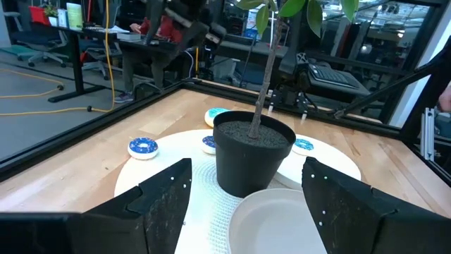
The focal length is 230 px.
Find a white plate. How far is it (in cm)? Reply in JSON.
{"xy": [271, 226], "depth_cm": 29.6}
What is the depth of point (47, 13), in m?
2.131
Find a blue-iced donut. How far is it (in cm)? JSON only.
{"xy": [143, 147], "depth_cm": 38.8}
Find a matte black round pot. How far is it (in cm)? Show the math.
Position in the image: (248, 162)
Endpoints: (215, 154), (288, 154)
Span in pixels = 288 - 215 = 73 px
Real span ~ 10.2 cm
Depth = focal length * real span / span in pixels = 230 * 10.2 / 73 = 32.1 cm
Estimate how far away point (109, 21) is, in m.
2.514
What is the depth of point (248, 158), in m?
0.296
